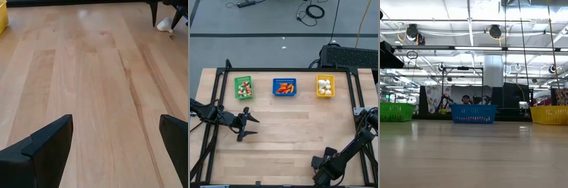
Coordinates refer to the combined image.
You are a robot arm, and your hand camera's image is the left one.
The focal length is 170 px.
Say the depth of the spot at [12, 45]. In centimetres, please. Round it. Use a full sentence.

The spot at [12, 45] is at a depth of 41 cm.

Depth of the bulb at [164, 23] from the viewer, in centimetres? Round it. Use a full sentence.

In this image, the depth of the bulb at [164, 23] is roughly 43 cm.

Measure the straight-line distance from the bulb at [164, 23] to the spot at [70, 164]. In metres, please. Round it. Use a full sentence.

The segment joining the bulb at [164, 23] and the spot at [70, 164] has a length of 0.40 m.

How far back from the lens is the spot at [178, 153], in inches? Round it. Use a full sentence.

The distance from the camera to the spot at [178, 153] is 3 in.

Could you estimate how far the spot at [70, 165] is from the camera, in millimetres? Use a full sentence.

The estimated depth of the spot at [70, 165] from the camera is 207 mm.

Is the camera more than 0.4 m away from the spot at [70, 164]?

Nope

